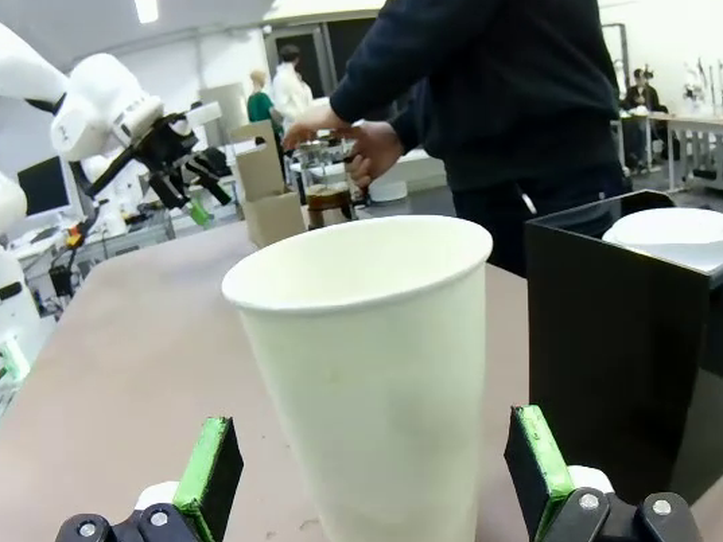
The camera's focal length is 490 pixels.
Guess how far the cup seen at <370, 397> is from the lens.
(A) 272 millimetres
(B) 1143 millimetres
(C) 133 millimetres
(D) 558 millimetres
(C)
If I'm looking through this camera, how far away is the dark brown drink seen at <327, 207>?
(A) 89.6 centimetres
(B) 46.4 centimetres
(A)
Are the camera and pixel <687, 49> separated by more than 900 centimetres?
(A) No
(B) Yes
(A)
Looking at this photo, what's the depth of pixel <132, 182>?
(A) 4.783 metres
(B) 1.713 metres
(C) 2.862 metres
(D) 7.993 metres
(C)
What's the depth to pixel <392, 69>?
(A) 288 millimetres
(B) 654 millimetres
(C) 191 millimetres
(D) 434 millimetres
(B)
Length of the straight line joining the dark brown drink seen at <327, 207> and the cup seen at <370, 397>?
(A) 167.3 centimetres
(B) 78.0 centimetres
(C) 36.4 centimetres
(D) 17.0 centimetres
(B)
